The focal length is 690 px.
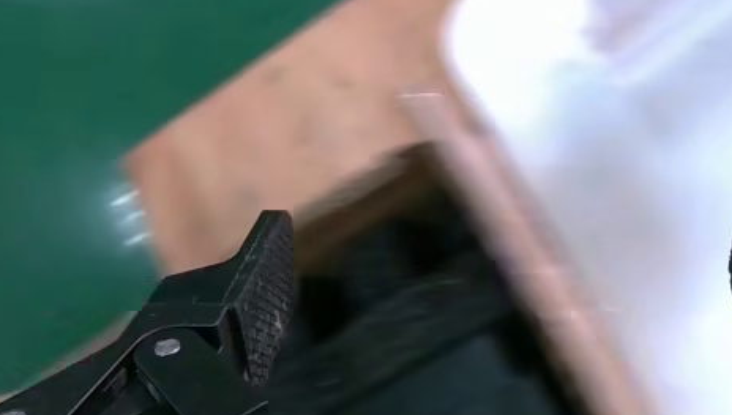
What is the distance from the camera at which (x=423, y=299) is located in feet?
1.210

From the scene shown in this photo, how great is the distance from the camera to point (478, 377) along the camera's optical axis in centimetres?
36.6

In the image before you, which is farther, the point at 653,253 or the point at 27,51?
the point at 27,51

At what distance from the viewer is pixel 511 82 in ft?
1.295

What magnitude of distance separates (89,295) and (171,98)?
0.159 m

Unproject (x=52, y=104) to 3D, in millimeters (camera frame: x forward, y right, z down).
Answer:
(552, -234, -78)

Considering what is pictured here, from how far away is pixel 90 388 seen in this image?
4.19 inches

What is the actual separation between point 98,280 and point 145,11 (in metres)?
0.202

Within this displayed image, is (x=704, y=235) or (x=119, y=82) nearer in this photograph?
(x=704, y=235)

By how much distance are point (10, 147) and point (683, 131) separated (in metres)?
0.489

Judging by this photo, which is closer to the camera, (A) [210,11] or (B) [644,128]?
(B) [644,128]

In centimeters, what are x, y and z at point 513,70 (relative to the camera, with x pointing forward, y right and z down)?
(39.4, 8.7, -8.1)

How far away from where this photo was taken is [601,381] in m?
0.216

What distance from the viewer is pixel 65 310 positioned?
0.545 meters

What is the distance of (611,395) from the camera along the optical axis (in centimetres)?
21.6

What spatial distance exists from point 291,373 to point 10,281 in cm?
28.2

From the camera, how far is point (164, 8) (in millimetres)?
527

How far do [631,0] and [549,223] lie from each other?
0.137 meters

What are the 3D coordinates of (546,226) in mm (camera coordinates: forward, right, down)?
(385, 104, 11)

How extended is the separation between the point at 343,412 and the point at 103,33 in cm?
34.1

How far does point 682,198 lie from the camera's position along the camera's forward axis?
364 millimetres
